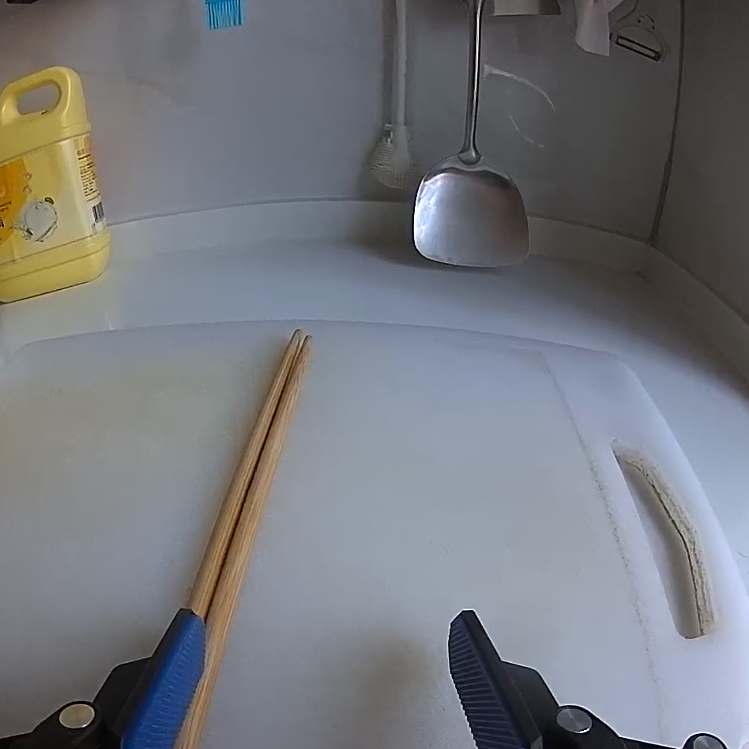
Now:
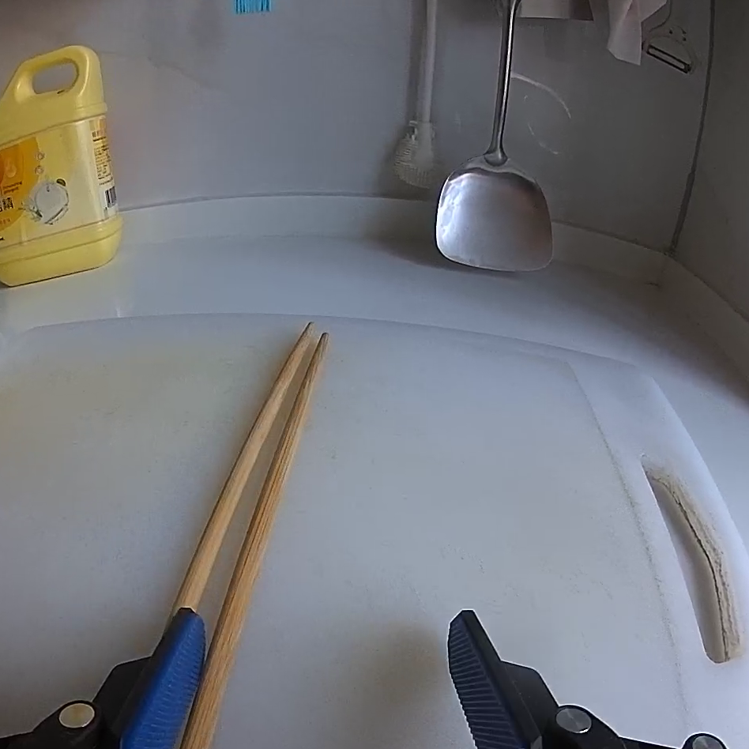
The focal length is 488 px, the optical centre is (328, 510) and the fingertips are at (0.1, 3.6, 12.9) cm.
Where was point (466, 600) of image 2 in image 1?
[449, 595]
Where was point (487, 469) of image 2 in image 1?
[464, 464]
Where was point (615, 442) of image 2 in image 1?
[585, 429]
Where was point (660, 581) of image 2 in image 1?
[629, 561]
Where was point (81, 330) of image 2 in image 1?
[75, 344]
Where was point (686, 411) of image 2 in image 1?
[664, 397]
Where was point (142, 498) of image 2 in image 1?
[138, 506]
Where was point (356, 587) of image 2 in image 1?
[345, 587]
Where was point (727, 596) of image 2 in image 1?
[701, 574]
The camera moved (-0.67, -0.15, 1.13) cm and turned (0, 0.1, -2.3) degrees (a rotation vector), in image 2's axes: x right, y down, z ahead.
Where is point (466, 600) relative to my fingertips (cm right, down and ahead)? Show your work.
Match in image 1: (449, 595)
Lens distortion: too large to triangulate
Estimated depth ≈ 13.6 cm
Right of the camera ≈ 4.0 cm
Down from the camera ≈ 2.6 cm
From the fingertips = (right, down, depth) − fingertips = (4.0, 2.6, 13.6) − (0.1, 3.6, 12.9) = (3.9, -1.0, 0.7) cm
Between the fingers? maybe
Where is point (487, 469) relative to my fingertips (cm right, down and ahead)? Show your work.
Match in image 1: (464, 464)
Lens distortion: too large to triangulate
Estimated depth ≈ 17.3 cm
Right of the camera ≈ 5.9 cm
Down from the camera ≈ -1.5 cm
From the fingertips = (right, down, depth) − fingertips = (5.9, -1.5, 17.3) − (0.1, 3.6, 12.9) = (5.8, -5.1, 4.4) cm
Between the fingers? no
